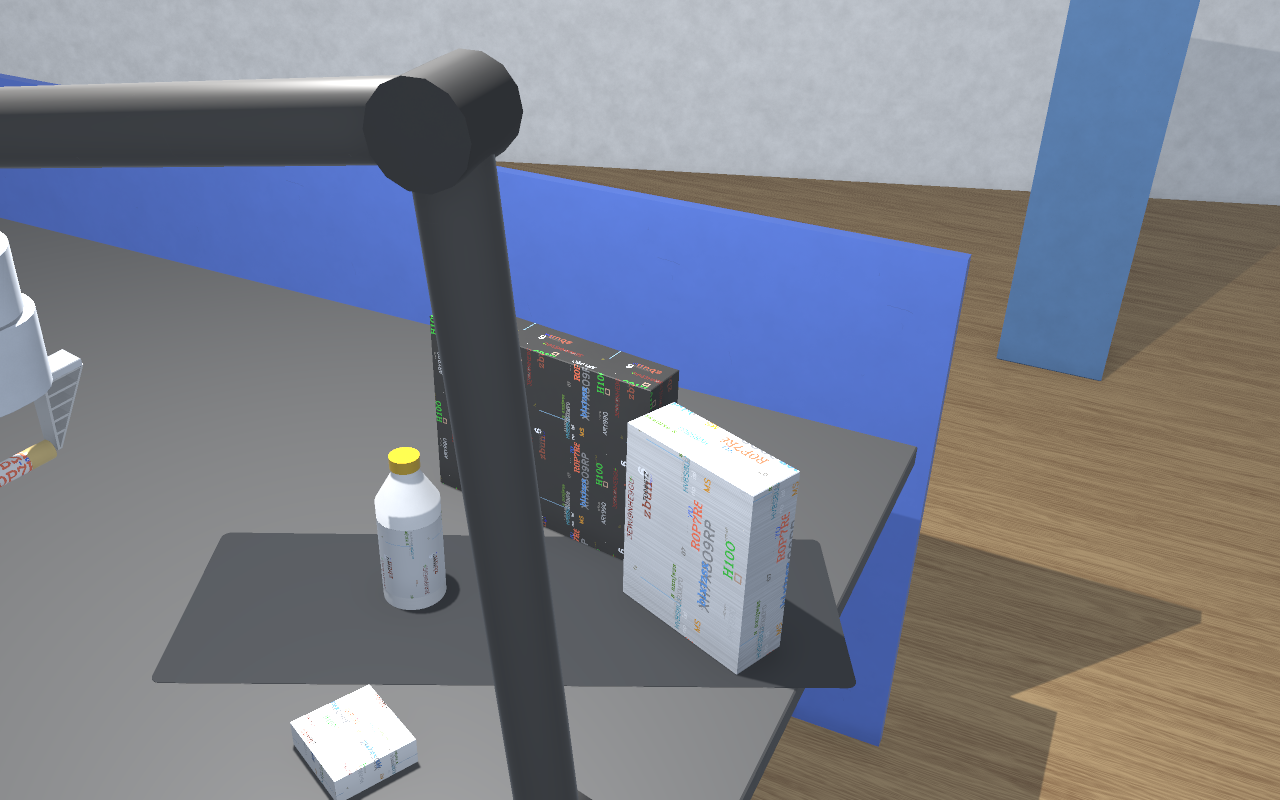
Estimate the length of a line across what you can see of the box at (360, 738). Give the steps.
True size ≈ 7.9 cm
Edge pixels: (309, 765), (397, 719)
Size in the image = √((397 − 309)² + (765 − 719)²) = 99 px
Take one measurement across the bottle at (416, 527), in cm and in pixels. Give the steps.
True size ≈ 6.2 cm
Edge pixels: (377, 530), (441, 526)
Size in the image = √((441 − 377)² + (530 − 526)²) = 64 px
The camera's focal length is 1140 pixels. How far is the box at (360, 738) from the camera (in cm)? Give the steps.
Distance from the camera = focal length × true size ÷ size in the image = 1140 × 7.9 ÷ 99 = 91.0 cm
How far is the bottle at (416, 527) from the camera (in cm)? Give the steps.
Distance from the camera = focal length × true size ÷ size in the image = 1140 × 6.2 ÷ 64 = 110.4 cm
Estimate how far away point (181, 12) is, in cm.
416.6
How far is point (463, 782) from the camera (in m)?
0.968
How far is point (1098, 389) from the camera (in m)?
2.890
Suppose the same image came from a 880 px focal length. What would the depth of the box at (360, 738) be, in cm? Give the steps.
Distance from the camera = focal length × true size ÷ size in the image = 880 × 7.9 ÷ 99 = 70.2 cm
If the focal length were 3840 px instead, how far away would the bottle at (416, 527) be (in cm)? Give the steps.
Distance from the camera = focal length × true size ÷ size in the image = 3840 × 6.2 ÷ 64 = 372.0 cm
